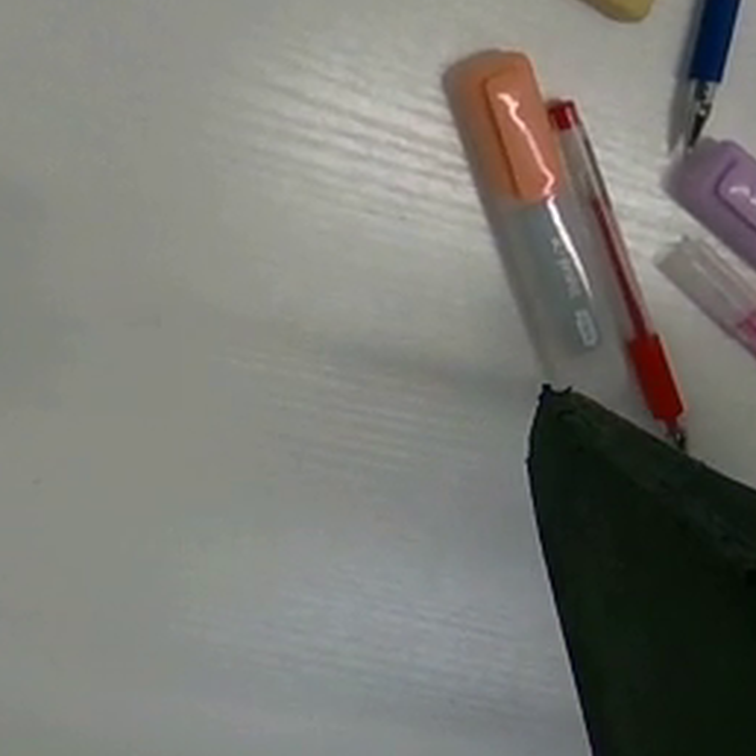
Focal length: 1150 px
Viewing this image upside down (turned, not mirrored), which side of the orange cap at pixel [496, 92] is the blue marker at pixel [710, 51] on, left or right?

Left.

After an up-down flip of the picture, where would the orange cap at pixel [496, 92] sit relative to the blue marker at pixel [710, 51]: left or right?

Left.

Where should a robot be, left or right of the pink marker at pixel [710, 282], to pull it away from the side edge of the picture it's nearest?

Left.

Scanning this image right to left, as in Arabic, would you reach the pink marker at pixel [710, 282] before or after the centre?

Before.

